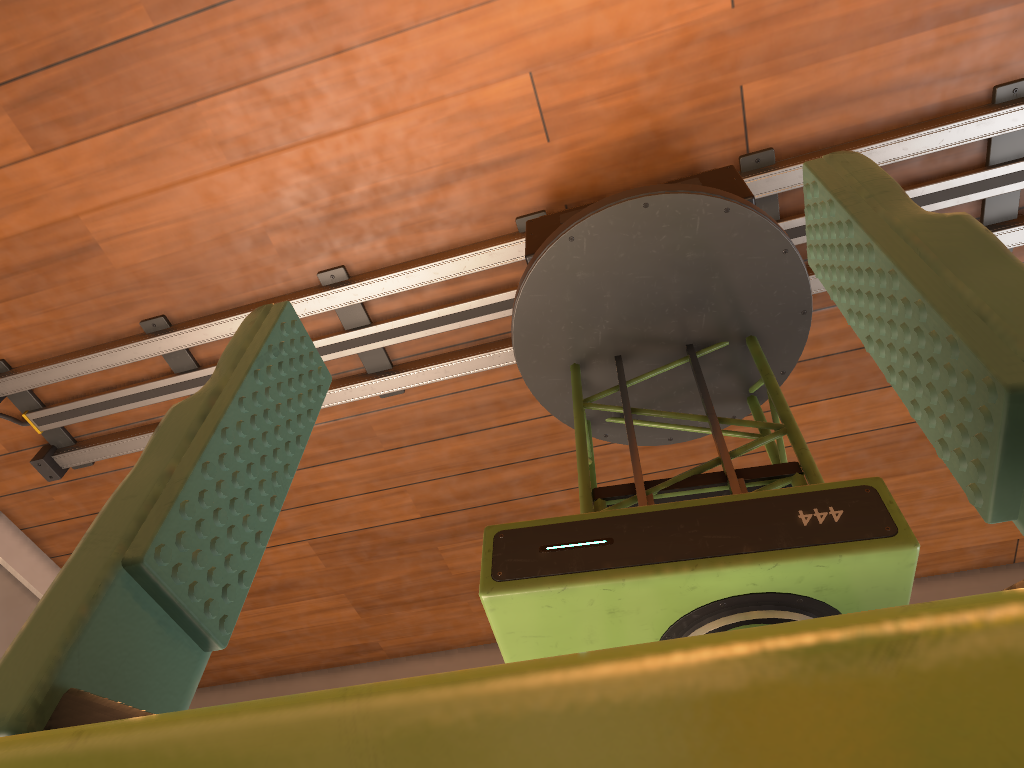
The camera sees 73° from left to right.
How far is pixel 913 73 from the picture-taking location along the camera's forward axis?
114.9 cm

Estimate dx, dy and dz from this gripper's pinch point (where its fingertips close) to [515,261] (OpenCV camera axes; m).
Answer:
(0.001, -0.212, 1.183)

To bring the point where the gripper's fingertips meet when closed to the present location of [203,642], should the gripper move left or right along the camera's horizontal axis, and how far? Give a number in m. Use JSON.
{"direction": "left", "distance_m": 0.052}

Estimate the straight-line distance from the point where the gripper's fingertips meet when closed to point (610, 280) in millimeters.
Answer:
978

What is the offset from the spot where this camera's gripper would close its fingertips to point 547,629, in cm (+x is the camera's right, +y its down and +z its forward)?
(2.5, 23.7, 46.9)

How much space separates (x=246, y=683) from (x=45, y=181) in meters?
1.687

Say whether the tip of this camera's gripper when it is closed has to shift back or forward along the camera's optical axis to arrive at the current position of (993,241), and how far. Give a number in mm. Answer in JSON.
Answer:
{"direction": "back", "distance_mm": 53}

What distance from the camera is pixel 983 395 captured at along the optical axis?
76 mm

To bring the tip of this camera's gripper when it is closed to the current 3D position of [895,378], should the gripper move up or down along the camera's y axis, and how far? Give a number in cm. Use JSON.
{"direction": "down", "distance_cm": 2.0}

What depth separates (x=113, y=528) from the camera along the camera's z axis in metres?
0.099

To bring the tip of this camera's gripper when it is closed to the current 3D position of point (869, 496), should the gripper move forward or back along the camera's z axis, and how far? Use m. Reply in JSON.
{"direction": "forward", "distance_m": 0.437}

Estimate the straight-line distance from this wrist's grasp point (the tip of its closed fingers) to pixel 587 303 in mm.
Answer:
994

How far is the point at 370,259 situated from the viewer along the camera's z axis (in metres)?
1.377

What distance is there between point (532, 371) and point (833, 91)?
689 mm

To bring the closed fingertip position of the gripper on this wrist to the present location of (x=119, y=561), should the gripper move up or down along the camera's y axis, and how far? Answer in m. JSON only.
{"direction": "down", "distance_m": 0.045}

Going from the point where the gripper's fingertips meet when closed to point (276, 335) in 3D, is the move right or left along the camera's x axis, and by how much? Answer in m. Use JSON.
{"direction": "left", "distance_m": 0.053}

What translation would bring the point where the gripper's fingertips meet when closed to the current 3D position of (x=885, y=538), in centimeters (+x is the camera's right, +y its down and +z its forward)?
(28.7, 14.2, 40.4)

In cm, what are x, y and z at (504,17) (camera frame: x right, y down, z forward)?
(-1.2, -58.6, 111.6)

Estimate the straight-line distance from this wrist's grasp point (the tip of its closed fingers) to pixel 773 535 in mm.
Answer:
496

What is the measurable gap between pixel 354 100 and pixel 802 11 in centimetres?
74.2
